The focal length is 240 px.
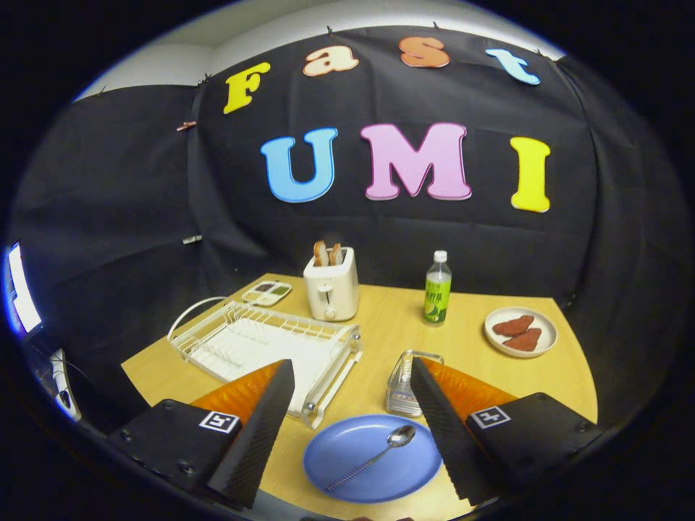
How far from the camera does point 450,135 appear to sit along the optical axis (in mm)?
604

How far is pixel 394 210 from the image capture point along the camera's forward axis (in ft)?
2.46

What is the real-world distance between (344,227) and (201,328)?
60.1cm

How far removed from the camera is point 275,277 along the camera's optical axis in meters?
0.92

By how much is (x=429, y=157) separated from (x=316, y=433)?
849mm

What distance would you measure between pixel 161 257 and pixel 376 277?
943 millimetres

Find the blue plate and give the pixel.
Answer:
(347, 474)

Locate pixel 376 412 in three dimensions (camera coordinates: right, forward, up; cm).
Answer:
(4.7, 32.2, -29.6)

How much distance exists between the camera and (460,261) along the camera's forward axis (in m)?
0.74

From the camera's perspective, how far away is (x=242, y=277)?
3.440ft

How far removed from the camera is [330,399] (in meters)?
0.35

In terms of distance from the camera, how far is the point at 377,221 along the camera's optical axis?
0.78 meters

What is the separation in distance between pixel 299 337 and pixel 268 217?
0.58 metres

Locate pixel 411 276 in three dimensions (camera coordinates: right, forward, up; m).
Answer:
(0.227, 0.817, -0.065)

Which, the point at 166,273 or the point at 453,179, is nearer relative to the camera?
the point at 453,179

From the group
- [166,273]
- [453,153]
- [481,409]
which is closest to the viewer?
[481,409]

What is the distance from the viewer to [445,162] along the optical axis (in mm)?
643

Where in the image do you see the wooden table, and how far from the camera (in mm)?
(391, 325), 572 mm

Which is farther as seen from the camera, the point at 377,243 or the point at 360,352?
the point at 377,243
